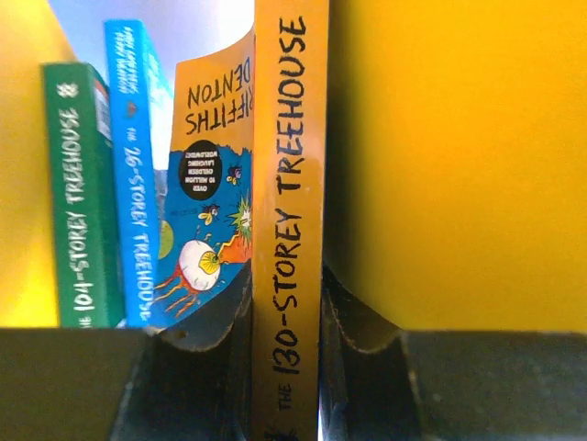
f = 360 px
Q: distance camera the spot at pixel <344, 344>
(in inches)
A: 2.8 inches
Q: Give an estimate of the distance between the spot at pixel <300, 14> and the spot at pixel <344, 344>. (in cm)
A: 8.0 centimeters
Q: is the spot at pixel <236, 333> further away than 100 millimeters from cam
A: no
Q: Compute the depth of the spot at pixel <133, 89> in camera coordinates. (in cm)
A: 20.8 centimeters
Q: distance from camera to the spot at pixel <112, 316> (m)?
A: 0.178 meters
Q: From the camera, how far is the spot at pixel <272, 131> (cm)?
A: 9.3 centimeters
